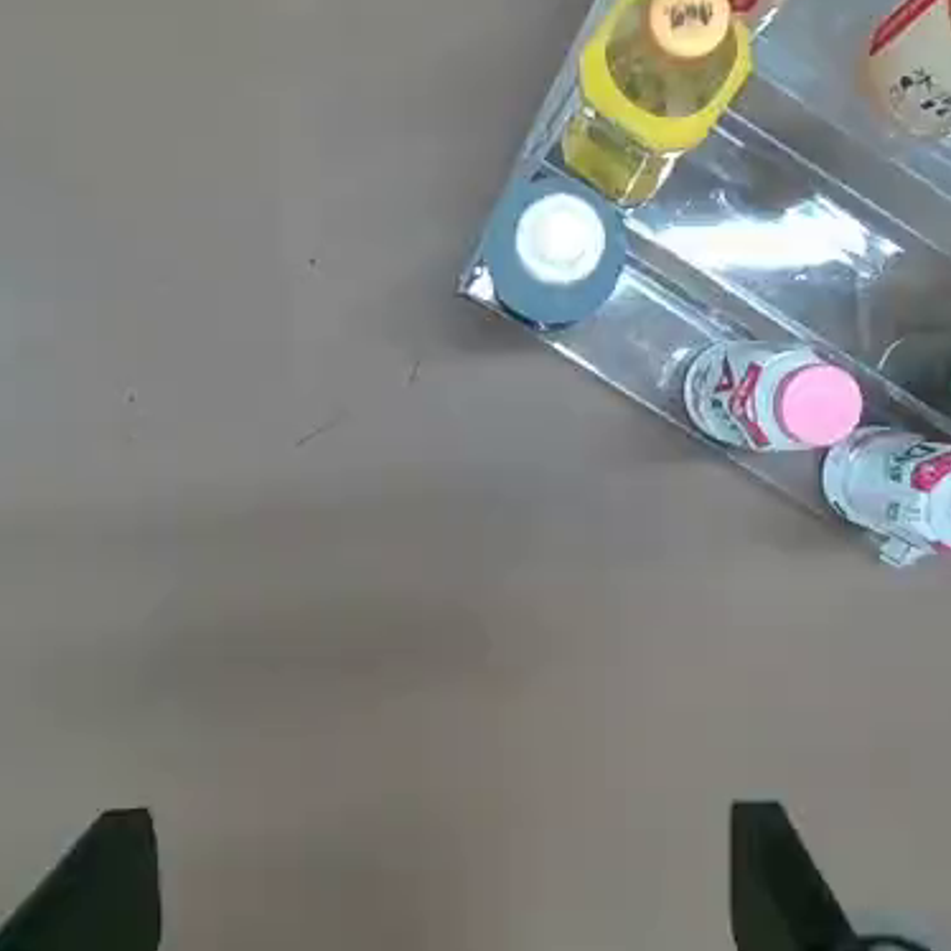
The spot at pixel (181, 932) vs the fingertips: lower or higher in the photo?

Lower.

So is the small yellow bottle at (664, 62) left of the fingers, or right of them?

Right.

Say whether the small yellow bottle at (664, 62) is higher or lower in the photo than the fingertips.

Higher.

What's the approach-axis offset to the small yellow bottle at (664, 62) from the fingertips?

21.6 cm.

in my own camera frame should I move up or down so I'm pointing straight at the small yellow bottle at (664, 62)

Up.

